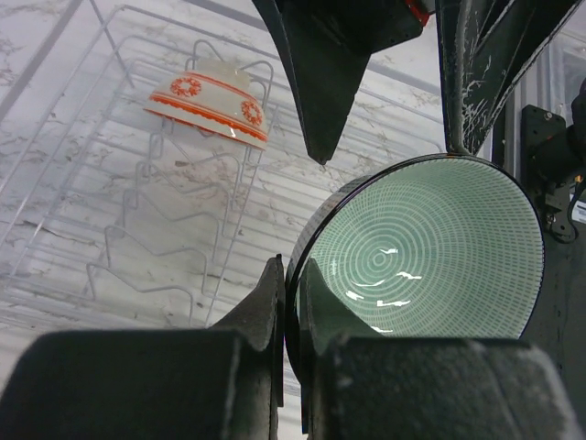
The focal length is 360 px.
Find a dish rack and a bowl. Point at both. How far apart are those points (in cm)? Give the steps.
Dish rack: at (143, 220), depth ≈ 36.6 cm
Bowl: at (208, 98), depth ≈ 28.1 cm
Offset across the image ≈ 13.0 cm
Depth offset = 36.6 - 28.1 = 8.5 cm
Total distance = sqrt(offset across the image^2 + depth offset^2) = sqrt(13.0^2 + 8.5^2) = 15.5 cm
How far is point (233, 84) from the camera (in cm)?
29.9
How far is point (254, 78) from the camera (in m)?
0.452
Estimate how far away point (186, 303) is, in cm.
35.0
